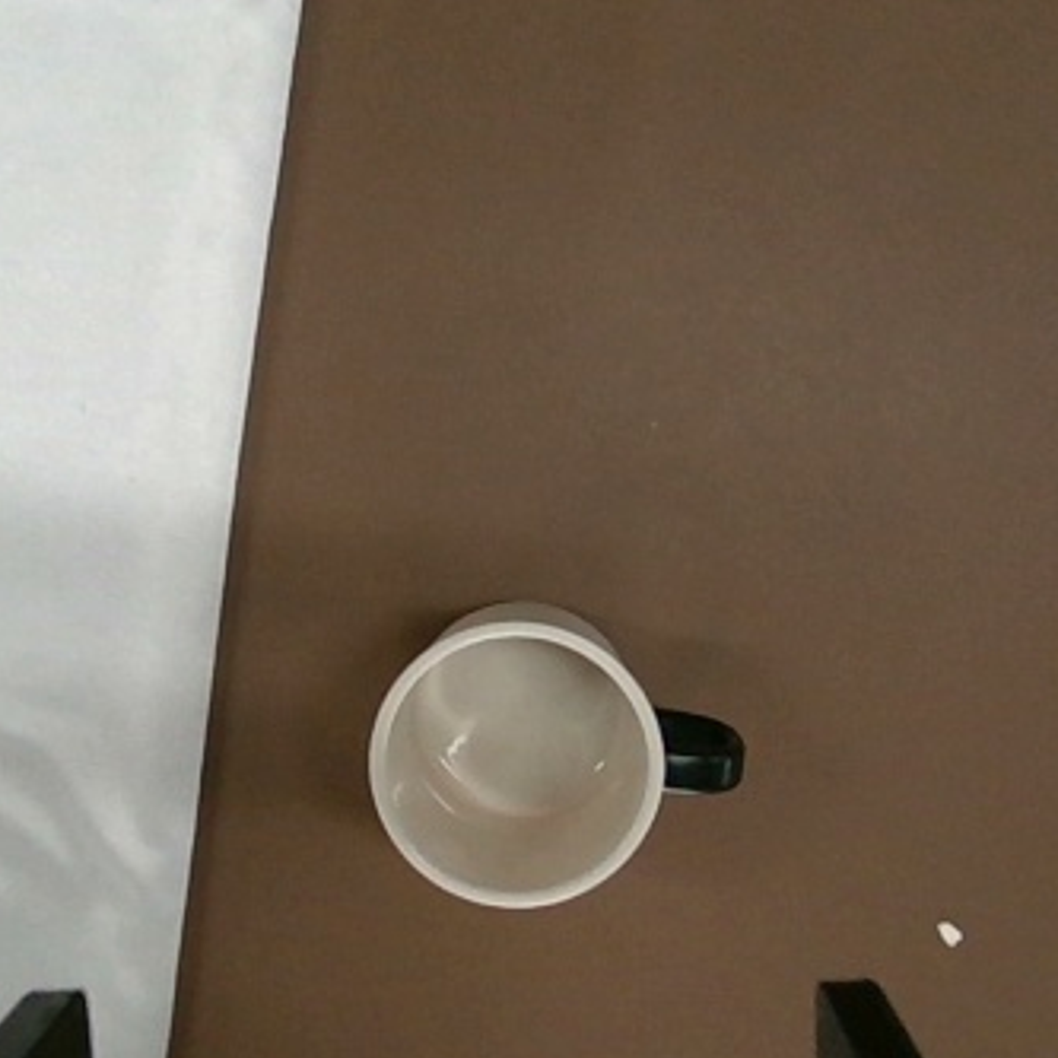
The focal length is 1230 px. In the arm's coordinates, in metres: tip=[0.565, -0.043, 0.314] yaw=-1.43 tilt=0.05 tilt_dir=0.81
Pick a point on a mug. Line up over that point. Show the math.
Mug: at (525, 757)
Spot straight below the gripper: (526, 645)
Offset right in the image ≈ -0.001 m
Offset up in the image ≈ -0.044 m
Image right, in the arm's axes = (cos(yaw), sin(yaw)) = (cos(-1.43), sin(-1.43)) = (0.140, -0.990)
Image up, in the arm's axes = (-sin(yaw), cos(yaw)) = (0.990, 0.140)
Move = offset right * image right + offset up * image up = -0.001 * (0.140, -0.990) + (-0.044) * (0.990, 0.140) = (-0.044, -0.005) m
Goal = tip + move = (0.565, -0.043) + (-0.044, -0.005) = (0.521, -0.048) m
Length of the move = sqrt((-0.044)^2 + (-0.005)^2) = 0.044 m
Lined up before moving (within 0.02 m)? 0.044 >= 0.02, so no
